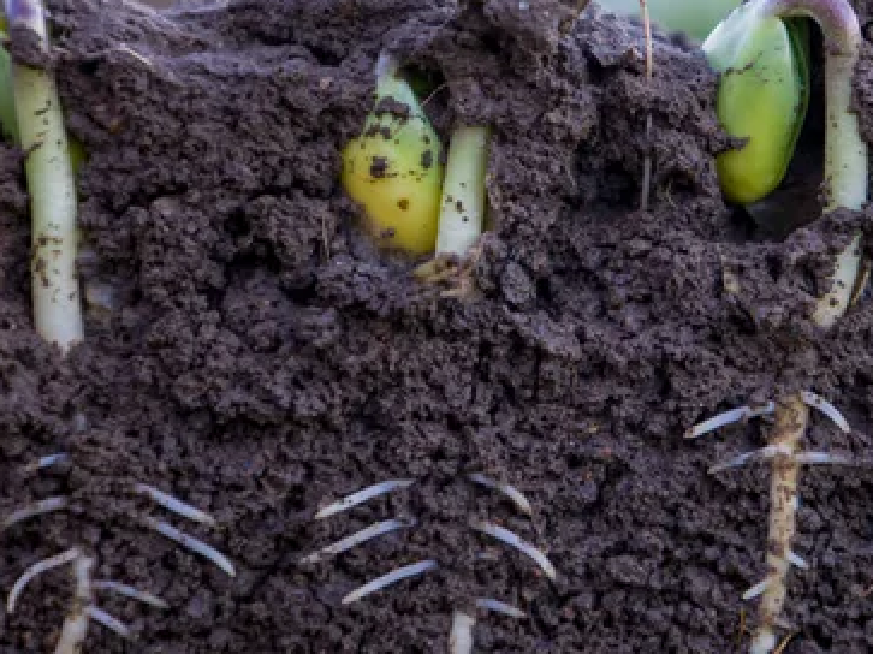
Let me know the depth of the yellow seed @ 395,169. Answer in mm. Answer in JSON.
Answer: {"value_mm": 142}
how far away is the surface at 419,1 from the yellow seed @ 395,169
Answer in mm. Answer in JSON.
Answer: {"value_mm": 12}
The surface at 234,333: more than 68 millimeters from the lens or not? Answer in JSON.
Answer: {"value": true}
Distance of the surface at 419,1 from the lens? Answer in mm. Answer in JSON.
Answer: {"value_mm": 146}
How much distance separates the camera from the surface at 277,49? Answer in mm. Answer in JSON.
Answer: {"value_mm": 146}
Camera-to-surface at 778,66 range? Answer in mm. Answer in JSON.
Answer: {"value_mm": 145}
